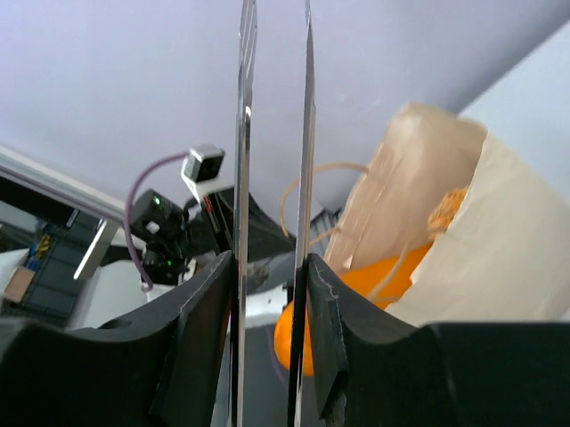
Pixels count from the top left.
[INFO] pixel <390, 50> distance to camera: 27 inches.
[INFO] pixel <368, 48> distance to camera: 26 inches.
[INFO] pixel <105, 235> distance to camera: 42 inches.
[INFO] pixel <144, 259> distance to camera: 21 inches.
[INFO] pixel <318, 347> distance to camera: 4 inches.
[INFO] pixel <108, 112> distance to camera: 27 inches.
